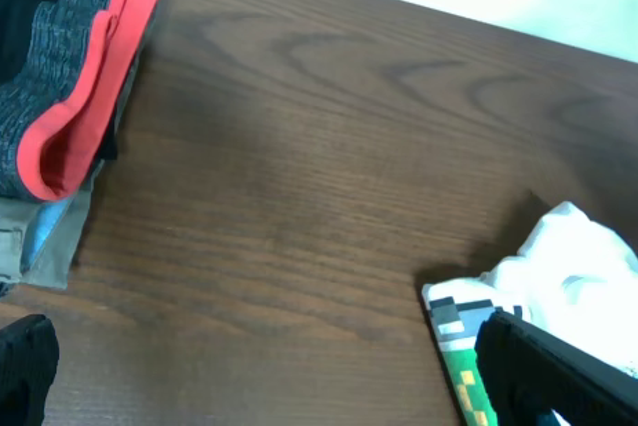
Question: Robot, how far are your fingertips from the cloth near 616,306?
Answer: 36.3 centimeters.

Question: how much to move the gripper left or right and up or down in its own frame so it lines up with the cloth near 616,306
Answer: 26.3 centimeters right; 16.3 centimeters down.

